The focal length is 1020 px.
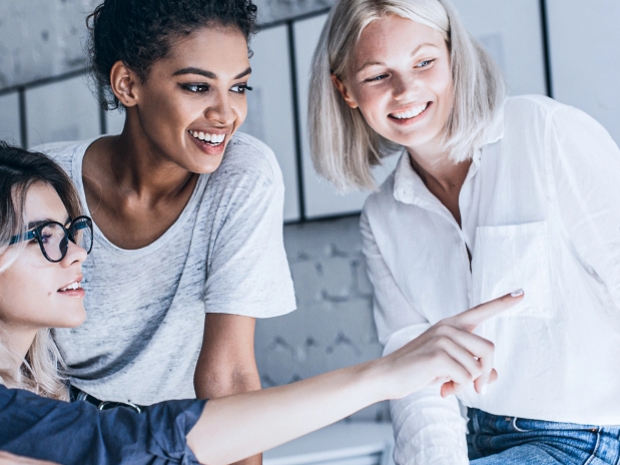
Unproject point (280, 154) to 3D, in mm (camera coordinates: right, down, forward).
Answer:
(-83, -218, 2870)

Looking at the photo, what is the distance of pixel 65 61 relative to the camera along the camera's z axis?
11.3ft

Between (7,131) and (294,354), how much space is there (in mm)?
1399

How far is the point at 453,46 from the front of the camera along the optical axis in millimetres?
1692

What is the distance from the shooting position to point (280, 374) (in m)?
2.92

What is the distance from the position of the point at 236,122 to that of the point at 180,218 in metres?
0.19

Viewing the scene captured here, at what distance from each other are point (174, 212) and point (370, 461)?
88 cm

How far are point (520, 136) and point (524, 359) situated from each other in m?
0.36

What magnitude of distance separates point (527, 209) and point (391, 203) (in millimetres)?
266

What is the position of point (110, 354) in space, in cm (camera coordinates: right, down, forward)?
(-36, 22, 184)

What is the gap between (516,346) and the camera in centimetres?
166

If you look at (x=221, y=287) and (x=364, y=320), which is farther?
(x=364, y=320)

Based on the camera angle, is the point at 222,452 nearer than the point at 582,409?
Yes

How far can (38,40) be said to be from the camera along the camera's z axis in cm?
353

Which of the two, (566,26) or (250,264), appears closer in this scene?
(250,264)

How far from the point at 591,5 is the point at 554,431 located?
1.10 m

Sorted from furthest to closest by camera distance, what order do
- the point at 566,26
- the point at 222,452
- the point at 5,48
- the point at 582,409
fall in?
the point at 5,48
the point at 566,26
the point at 582,409
the point at 222,452

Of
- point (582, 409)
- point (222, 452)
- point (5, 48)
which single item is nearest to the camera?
point (222, 452)

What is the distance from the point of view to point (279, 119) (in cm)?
288

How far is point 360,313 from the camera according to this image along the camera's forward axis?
276cm

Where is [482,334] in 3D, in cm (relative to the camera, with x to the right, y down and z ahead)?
(29, 17, 171)

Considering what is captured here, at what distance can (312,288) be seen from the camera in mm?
2862

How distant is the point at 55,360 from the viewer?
1673 millimetres
